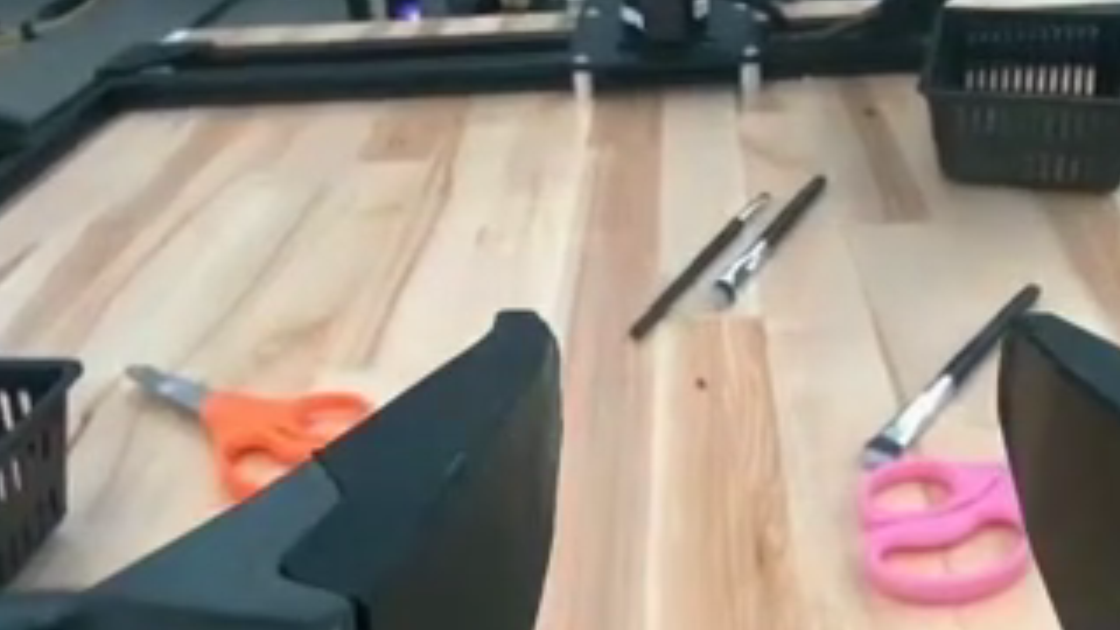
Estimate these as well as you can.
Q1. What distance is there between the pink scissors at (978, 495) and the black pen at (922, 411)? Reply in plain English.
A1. Around 4.7 centimeters.

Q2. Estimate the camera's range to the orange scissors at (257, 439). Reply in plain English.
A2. That's 40.0 centimeters.

